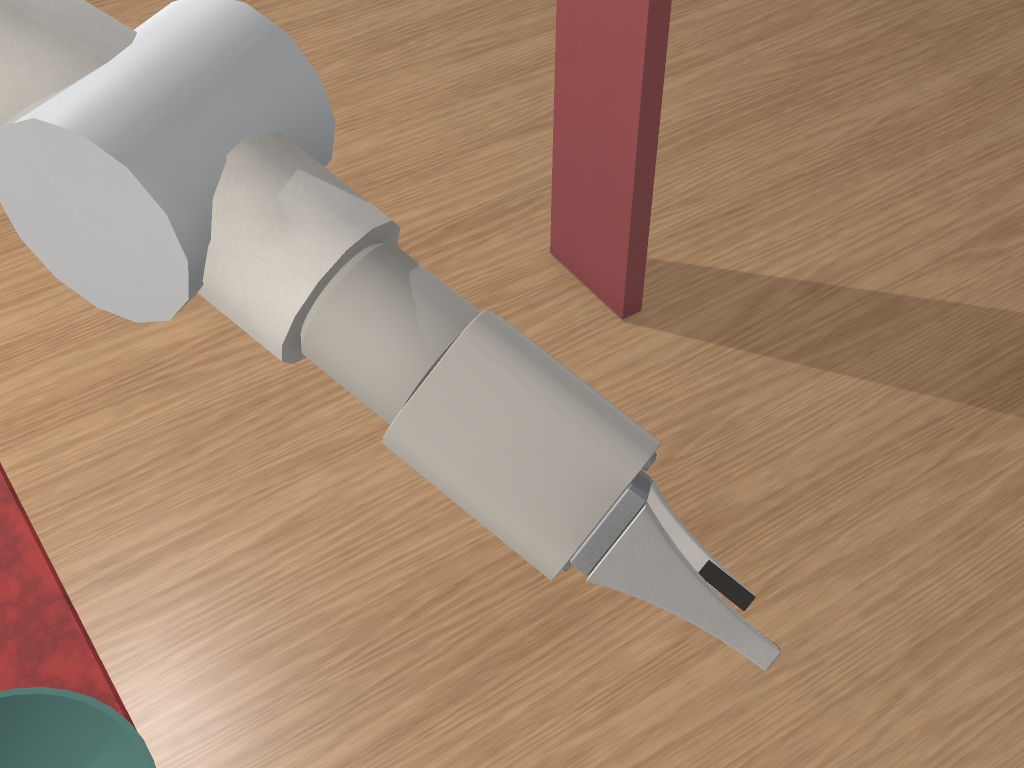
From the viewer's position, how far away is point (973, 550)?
157.8 cm

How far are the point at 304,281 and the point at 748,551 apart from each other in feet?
4.249

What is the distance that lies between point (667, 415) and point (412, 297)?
1401 millimetres

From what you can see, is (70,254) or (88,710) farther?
(88,710)

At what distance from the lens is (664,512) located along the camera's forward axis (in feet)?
1.361

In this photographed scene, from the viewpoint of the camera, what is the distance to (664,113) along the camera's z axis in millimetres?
2253

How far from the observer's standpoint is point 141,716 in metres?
1.419

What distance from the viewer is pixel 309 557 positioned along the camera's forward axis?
157.2 centimetres

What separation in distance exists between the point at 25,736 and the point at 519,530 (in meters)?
0.282

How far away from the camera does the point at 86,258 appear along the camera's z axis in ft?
1.241

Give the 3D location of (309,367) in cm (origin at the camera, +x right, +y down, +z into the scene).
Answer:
(-29.2, -2.4, 180.6)

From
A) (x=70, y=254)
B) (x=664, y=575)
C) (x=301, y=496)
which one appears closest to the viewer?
(x=664, y=575)

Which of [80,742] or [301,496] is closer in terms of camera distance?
[80,742]

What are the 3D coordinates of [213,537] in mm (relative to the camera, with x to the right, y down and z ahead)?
(-380, 195, 1594)

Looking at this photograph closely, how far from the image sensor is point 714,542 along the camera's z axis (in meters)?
1.587

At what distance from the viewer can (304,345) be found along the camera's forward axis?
37.1 centimetres

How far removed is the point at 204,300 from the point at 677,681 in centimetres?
93.1

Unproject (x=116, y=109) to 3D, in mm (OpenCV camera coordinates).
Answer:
(-110, -76, 348)

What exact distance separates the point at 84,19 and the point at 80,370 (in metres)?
1.519

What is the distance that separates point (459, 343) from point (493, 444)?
0.029 m

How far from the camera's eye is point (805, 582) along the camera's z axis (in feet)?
5.067

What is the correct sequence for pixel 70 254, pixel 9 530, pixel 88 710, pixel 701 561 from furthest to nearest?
pixel 9 530 > pixel 88 710 > pixel 701 561 > pixel 70 254
